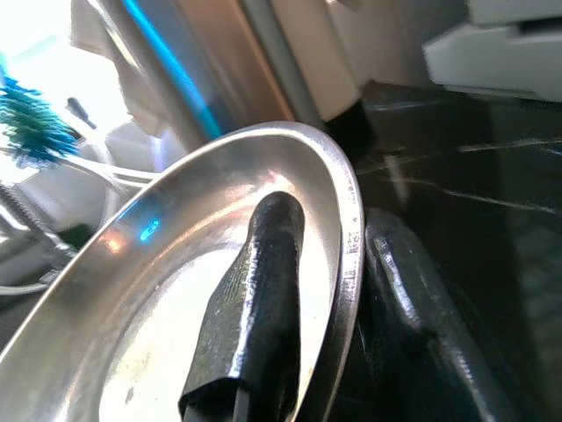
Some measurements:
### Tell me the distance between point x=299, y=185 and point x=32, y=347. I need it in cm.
About 16.1 centimeters

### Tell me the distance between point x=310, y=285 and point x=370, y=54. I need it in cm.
About 47.8 centimeters

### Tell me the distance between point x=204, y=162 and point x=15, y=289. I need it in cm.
About 40.6 centimeters

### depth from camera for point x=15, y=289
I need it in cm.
About 43.9 centimeters

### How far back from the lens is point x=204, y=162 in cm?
About 19.5 centimeters

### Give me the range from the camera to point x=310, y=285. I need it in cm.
About 12.0 centimeters

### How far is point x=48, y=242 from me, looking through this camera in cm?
About 34.9 centimeters

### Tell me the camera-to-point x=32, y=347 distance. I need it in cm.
About 17.7 centimeters

